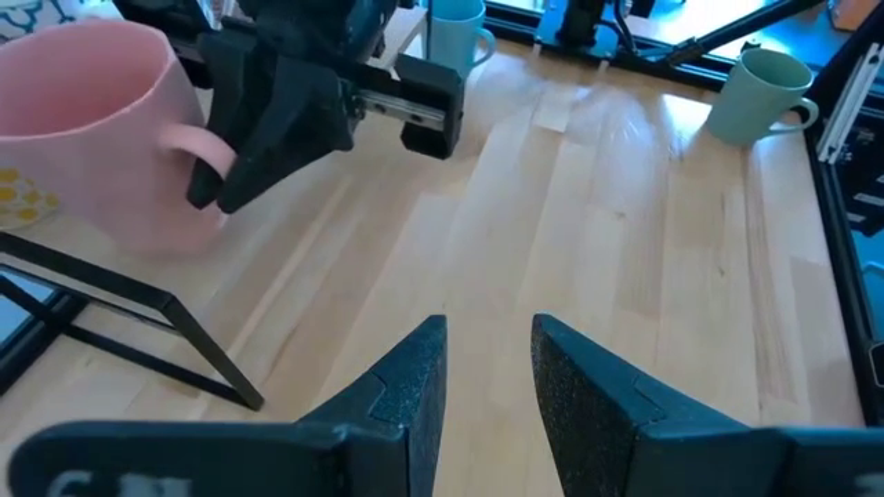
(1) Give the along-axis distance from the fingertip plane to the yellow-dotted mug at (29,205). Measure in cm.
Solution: 17.1 cm or so.
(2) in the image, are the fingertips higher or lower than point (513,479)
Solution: In the image, the fingertips appear higher than point (513,479).
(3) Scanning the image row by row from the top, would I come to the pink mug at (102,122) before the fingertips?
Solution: Yes.
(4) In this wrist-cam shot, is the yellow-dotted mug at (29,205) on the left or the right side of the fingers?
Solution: From what I can see, left.
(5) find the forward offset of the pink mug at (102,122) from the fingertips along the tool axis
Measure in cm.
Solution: Approximately 8.3 cm.
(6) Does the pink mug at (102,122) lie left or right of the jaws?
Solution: For the pink mug at (102,122), it's left.
